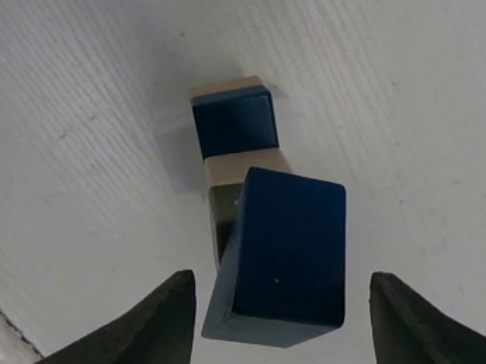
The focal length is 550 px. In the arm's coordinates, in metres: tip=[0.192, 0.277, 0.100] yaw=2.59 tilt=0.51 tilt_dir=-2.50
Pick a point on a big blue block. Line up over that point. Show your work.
Big blue block: at (277, 294)
Going straight down, the gripper lands at: (288, 270)
Error right in the picture: about -0.006 m
Error up in the picture: about 0.002 m
Picture right, in the arm's axes = (cos(yaw), sin(yaw)) = (cos(2.59), sin(2.59)) = (-0.852, 0.524)
Picture up, in the arm's axes = (-sin(yaw), cos(yaw)) = (-0.524, -0.852)
Move = error right * picture right + error up * picture up = -0.006 * (-0.852, 0.524) + 0.002 * (-0.524, -0.852) = (0.004, -0.005) m
Goal = tip + move = (0.192, 0.277) + (0.004, -0.005) = (0.196, 0.272) m
Length of the move = sqrt(0.004^2 + (-0.005)^2) = 0.006 m
Lined up before moving (within 0.02 m)? 0.006 < 0.02, so yes
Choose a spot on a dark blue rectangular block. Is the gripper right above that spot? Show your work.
Dark blue rectangular block: at (233, 118)
Going straight down, the gripper lands at: (288, 270)
Error right in the picture: about -0.007 m
Error up in the picture: about 0.024 m
Picture right, in the arm's axes = (cos(yaw), sin(yaw)) = (cos(2.59), sin(2.59)) = (-0.852, 0.524)
Picture up, in the arm's axes = (-sin(yaw), cos(yaw)) = (-0.524, -0.852)
Move = error right * picture right + error up * picture up = -0.007 * (-0.852, 0.524) + 0.024 * (-0.524, -0.852) = (-0.007, -0.024) m
Goal = tip + move = (0.192, 0.277) + (-0.007, -0.024) = (0.185, 0.253) m
Length of the move = sqrt((-0.007)^2 + (-0.024)^2) = 0.025 m
Lined up (within 0.02 m)? 0.025 >= 0.02, so no
